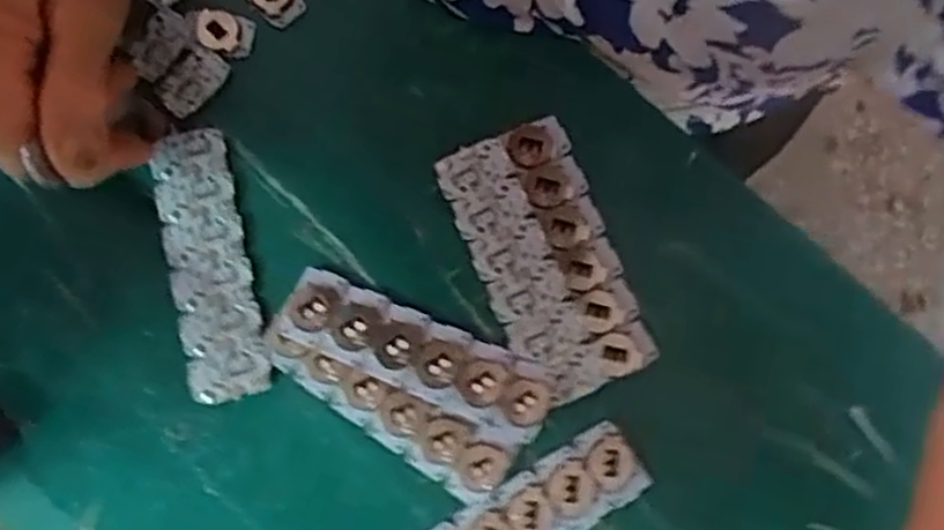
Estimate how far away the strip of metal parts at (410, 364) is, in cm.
33.7
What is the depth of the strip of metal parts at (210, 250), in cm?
34.6
